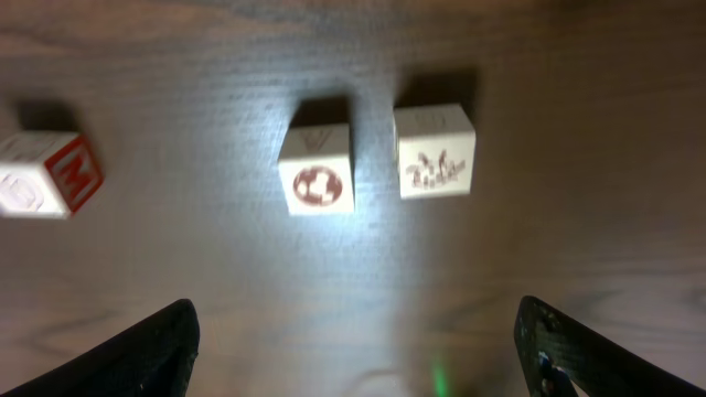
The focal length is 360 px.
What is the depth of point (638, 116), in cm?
16.7
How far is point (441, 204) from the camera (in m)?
0.200
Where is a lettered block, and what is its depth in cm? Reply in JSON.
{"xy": [314, 154], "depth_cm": 15.0}
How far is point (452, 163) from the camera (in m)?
0.147
